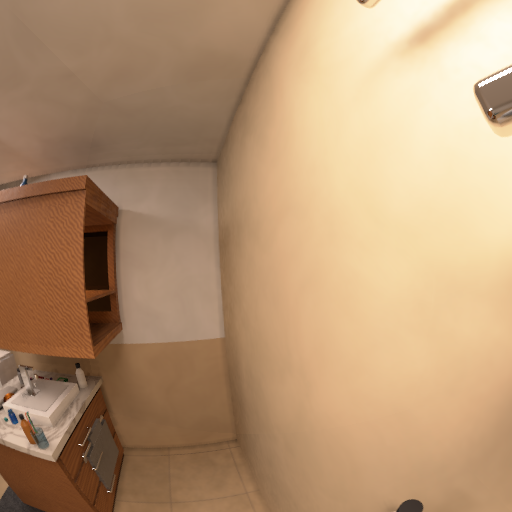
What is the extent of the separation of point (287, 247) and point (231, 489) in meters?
1.94

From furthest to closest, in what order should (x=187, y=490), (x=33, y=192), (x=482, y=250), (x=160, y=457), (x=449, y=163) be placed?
(x=160, y=457)
(x=187, y=490)
(x=33, y=192)
(x=449, y=163)
(x=482, y=250)

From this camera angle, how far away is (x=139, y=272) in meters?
1.64

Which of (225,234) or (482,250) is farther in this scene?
(225,234)

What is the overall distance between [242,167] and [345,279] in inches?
33.62

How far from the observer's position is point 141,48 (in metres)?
0.58

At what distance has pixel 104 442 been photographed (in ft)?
3.31

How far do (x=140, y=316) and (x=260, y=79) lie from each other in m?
1.78

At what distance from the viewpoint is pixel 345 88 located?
335mm

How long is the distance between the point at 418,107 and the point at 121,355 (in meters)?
2.15

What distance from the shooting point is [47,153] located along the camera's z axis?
3.560 ft

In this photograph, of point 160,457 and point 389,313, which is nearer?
point 389,313

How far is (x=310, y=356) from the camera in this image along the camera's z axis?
527mm

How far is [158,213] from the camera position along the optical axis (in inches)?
67.21

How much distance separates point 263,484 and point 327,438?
4.003ft

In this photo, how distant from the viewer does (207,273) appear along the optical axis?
1809 millimetres

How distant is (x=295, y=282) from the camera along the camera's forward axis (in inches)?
23.67

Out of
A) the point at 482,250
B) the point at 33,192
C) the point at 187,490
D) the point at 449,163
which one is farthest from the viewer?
the point at 187,490

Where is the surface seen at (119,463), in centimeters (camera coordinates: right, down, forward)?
(-117.3, 178.4, 109.7)

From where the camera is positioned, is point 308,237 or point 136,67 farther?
point 136,67

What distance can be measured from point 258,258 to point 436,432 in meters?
0.79

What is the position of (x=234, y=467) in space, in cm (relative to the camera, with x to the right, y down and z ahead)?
(-18.8, 184.8, 136.2)

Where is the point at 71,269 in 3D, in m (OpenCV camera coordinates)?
(-0.952, 0.070, 0.897)
